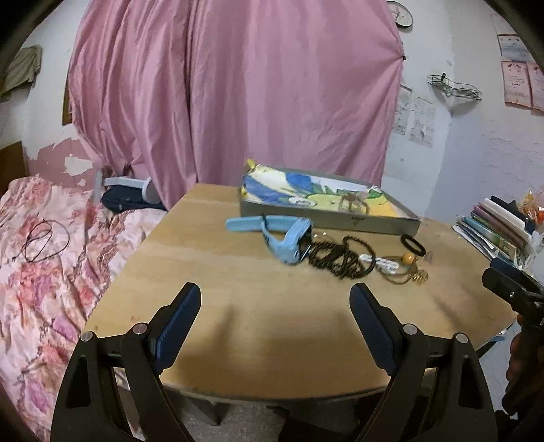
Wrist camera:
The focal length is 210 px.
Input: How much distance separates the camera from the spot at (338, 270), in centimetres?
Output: About 23 centimeters.
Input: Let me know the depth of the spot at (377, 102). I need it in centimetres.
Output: About 74 centimeters.
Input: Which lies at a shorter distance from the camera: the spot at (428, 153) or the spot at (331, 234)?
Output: The spot at (331, 234).
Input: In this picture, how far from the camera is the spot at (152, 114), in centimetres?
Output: About 60 centimeters.
